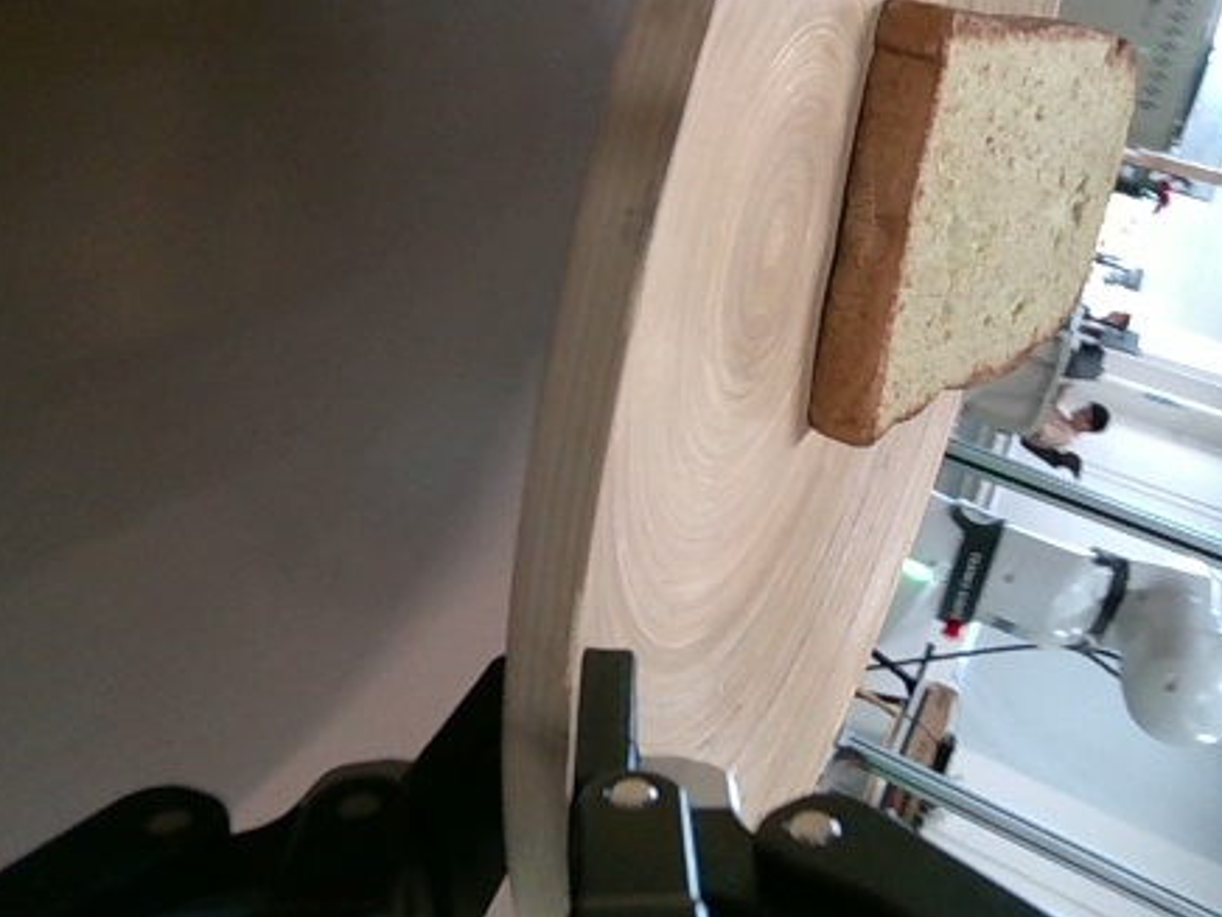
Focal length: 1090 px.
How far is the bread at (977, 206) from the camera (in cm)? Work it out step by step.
Physical size: about 9.4 cm
Opposite edges: (942, 394), (1014, 14)
Apparent size = sqrt((1014 - 942)^2 + (394 - 14)^2) = 387 px
Depth = focal length * physical size / apparent size = 1090 * 9.4 / 387 = 26.5 cm
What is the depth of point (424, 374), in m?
0.307
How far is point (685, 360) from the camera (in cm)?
18.3
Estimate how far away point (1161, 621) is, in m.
1.053
